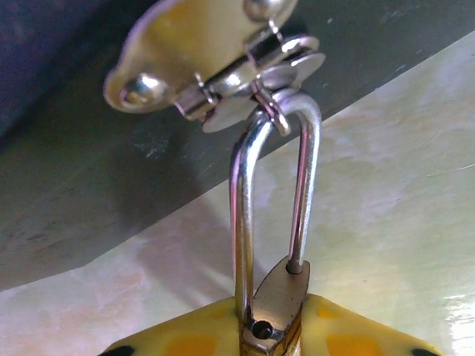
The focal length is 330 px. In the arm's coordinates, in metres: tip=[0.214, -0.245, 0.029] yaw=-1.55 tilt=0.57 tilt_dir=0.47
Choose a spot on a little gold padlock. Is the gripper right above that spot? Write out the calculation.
Little gold padlock: at (278, 301)
Going straight down, the gripper lands at: (270, 294)
Offset right in the picture ≈ 0.004 m
Offset up in the picture ≈ 0.000 m
Picture right, in the arm's axes = (cos(yaw), sin(yaw)) = (cos(-1.55), sin(-1.55)) = (0.021, -1.000)
Picture up, in the arm's axes = (-sin(yaw), cos(yaw)) = (1.000, 0.021)
Move = offset right × picture right + offset up × picture up = 0.004 × (0.021, -1.000) + 0.000 × (1.000, 0.021) = (0.000, -0.004) m
New position = tip + move = (0.214, -0.245) + (0.000, -0.004) = (0.214, -0.249) m
Length of the move = √(0.000² + (-0.004)²) = 0.004 m
Lined up (within 0.02 m)? 0.004 < 0.02, so yes
